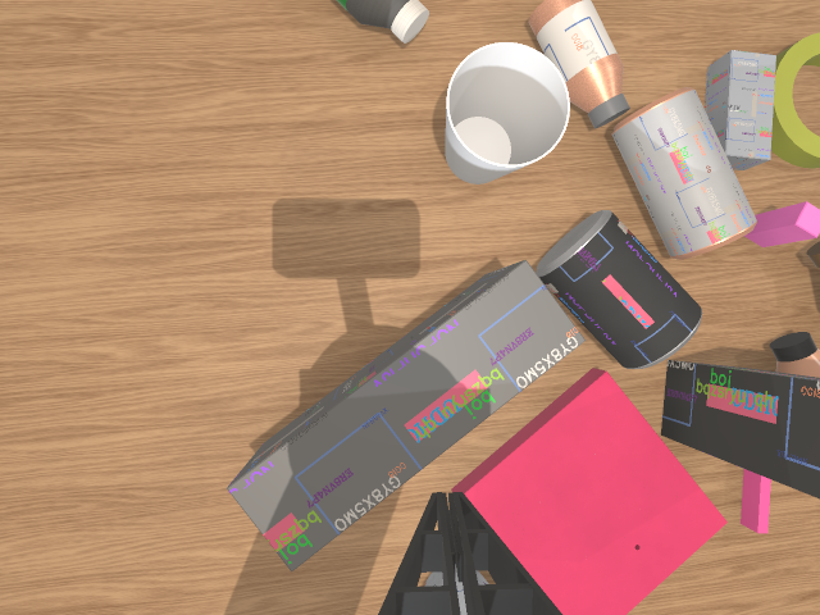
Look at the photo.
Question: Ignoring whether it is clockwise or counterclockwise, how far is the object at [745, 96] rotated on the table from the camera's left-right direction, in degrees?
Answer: 86°

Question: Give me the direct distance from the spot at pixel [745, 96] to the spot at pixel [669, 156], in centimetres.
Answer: 10.5 centimeters

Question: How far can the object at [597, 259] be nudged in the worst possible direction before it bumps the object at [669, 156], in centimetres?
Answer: 2.1 centimeters

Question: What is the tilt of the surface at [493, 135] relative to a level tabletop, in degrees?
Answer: 0°

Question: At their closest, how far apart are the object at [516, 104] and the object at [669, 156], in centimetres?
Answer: 7.4 centimeters

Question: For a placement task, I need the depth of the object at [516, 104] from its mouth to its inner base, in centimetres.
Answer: 9.2 centimeters

